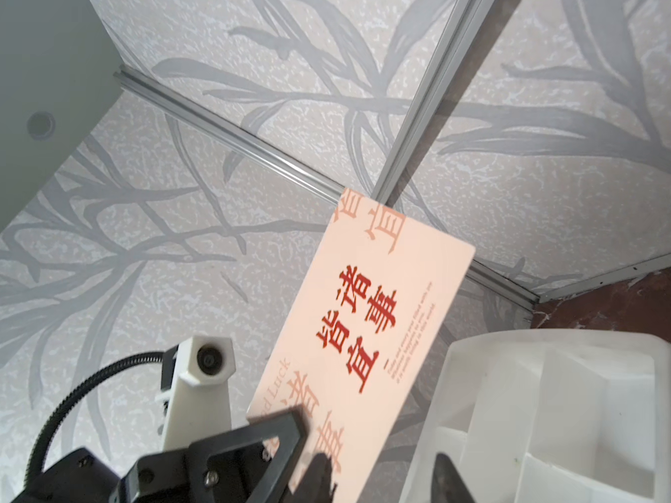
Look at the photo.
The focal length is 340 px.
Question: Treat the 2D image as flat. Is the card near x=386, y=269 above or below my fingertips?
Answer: Above.

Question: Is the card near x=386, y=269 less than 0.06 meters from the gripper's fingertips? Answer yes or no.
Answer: No.

